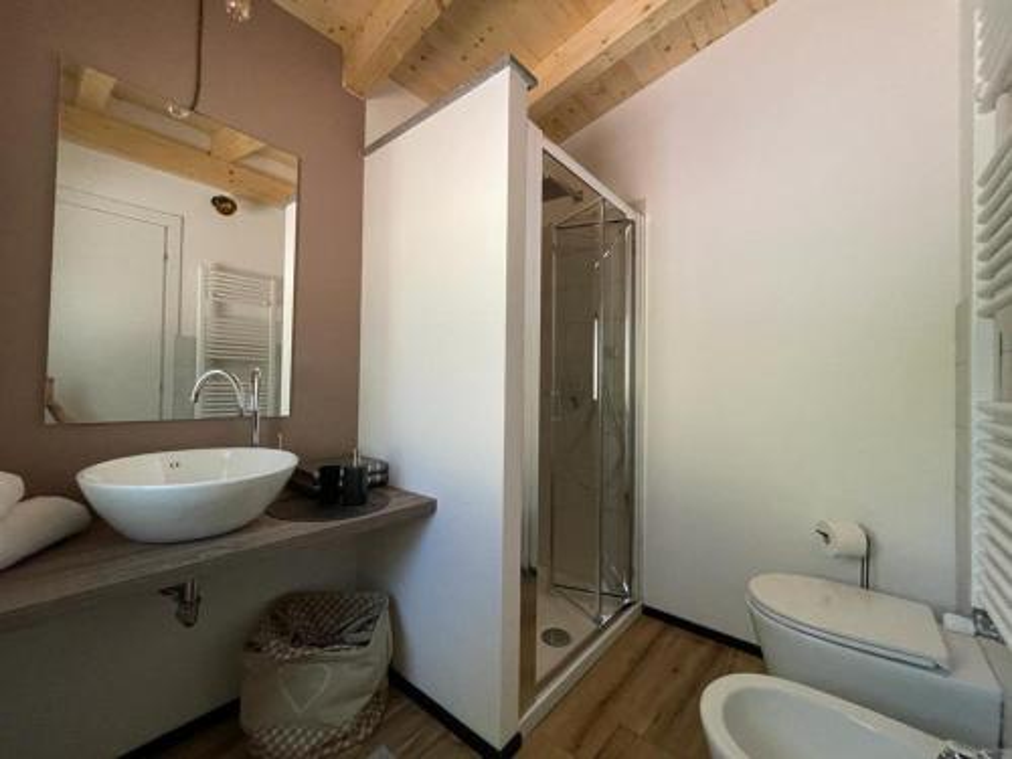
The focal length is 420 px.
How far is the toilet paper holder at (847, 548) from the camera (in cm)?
147.1
